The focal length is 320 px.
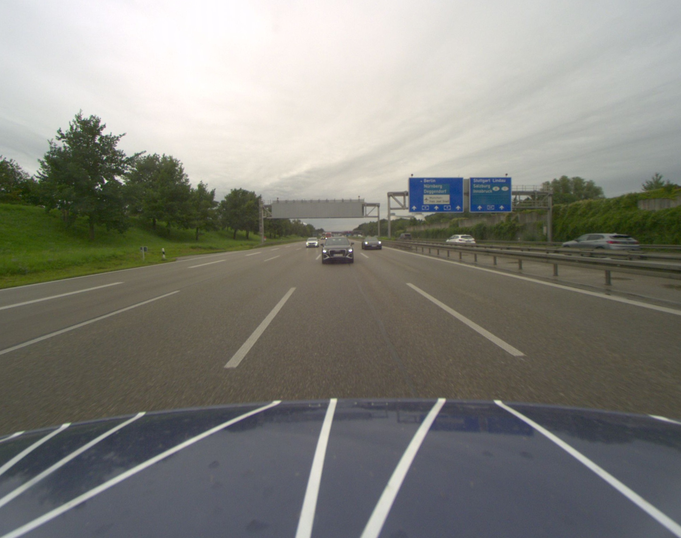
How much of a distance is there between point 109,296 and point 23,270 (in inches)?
434

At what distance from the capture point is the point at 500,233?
69354 millimetres

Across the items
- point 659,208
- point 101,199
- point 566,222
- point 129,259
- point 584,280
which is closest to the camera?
point 584,280

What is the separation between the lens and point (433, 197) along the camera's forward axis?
51280 millimetres

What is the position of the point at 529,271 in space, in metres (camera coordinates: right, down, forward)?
(7.27, 0.06, 12.57)

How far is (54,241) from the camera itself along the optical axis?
28014 millimetres

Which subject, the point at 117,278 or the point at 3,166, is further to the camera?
the point at 3,166

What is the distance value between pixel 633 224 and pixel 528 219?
26846mm

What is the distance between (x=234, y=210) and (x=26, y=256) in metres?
55.2

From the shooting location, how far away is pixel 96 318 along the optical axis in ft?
23.6

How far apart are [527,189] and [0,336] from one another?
2429 inches

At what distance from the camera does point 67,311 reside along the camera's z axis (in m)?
8.12

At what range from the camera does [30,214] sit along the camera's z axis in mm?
31870

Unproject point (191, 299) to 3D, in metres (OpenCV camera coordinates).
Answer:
(-4.21, 0.84, 9.04)

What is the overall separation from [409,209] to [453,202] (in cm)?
723

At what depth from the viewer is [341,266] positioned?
17405mm

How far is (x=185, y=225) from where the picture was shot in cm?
4988

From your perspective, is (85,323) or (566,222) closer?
(85,323)

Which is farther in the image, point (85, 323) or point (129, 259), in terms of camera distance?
point (129, 259)

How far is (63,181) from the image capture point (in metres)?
29.1

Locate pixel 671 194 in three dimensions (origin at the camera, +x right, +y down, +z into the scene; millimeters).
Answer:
(32613, -7445, 31706)

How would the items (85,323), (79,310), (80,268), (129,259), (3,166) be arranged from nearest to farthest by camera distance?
(85,323)
(79,310)
(80,268)
(129,259)
(3,166)

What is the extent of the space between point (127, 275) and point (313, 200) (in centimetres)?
5045
